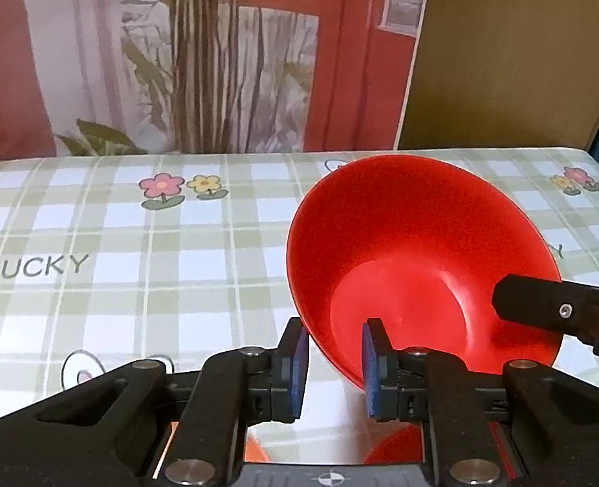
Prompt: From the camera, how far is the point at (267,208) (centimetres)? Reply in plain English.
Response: Roughly 41.8 centimetres.

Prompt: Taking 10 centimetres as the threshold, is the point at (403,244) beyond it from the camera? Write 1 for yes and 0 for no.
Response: 1

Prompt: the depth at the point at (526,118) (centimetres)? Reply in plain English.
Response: Maybe 55.7 centimetres.

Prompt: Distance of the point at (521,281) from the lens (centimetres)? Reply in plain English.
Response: The camera is 17.1 centimetres from the point at (521,281).

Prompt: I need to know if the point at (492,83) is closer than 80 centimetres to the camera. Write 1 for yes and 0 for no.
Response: 1

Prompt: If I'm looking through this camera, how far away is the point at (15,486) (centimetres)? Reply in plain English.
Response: Close to 5.3 centimetres.

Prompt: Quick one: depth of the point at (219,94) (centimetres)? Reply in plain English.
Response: Close to 48.0 centimetres.

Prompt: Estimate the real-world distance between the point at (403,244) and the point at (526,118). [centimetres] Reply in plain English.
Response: Around 44.3 centimetres.

